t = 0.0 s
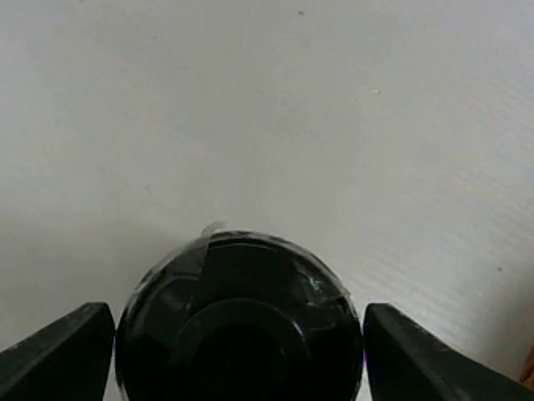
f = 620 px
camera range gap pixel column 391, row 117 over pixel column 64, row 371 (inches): 6
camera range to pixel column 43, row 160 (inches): 10
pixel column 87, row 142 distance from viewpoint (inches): 10
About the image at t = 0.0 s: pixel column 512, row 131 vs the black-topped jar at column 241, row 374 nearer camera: black-topped jar at column 241, row 374
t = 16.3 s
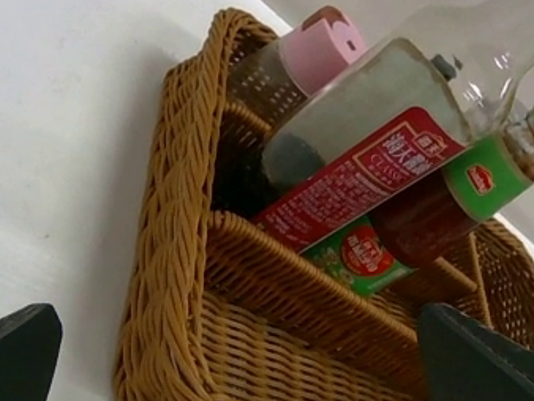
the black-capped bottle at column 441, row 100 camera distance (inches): 10
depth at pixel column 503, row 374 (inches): 4
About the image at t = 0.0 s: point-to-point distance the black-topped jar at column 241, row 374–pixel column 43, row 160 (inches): 6
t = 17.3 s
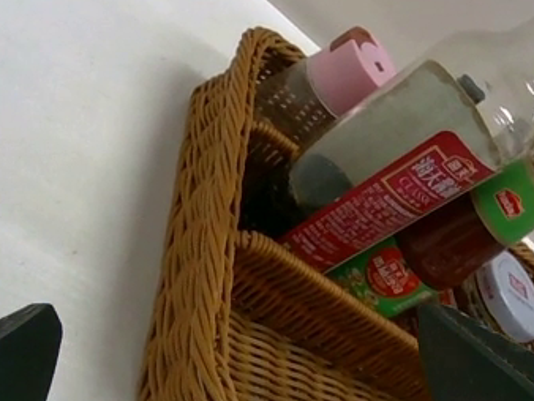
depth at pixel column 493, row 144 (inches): 11
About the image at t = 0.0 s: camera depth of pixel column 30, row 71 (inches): 10
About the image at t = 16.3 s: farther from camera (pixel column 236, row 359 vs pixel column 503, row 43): pixel column 236, row 359
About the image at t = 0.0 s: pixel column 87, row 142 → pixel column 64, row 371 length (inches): 6
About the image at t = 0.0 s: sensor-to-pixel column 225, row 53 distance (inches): 10
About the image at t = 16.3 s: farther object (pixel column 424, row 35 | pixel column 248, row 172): pixel column 248, row 172
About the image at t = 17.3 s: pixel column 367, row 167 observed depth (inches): 11
